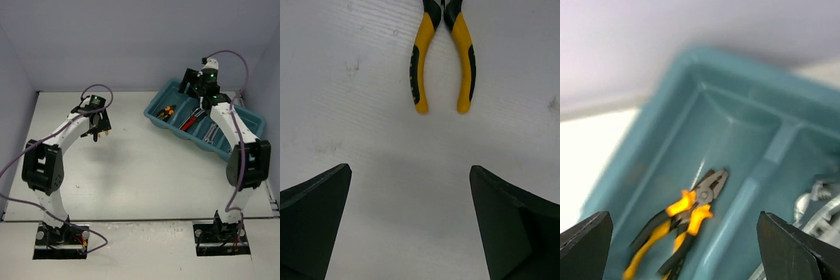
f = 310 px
Looking at the image, how far left or right of the fingertips is the tray at (747, 67) in cm?
6.7 to the right
how far forward must the claw go to be level with the tray at (747, 67)
Give it in cm.
21.2
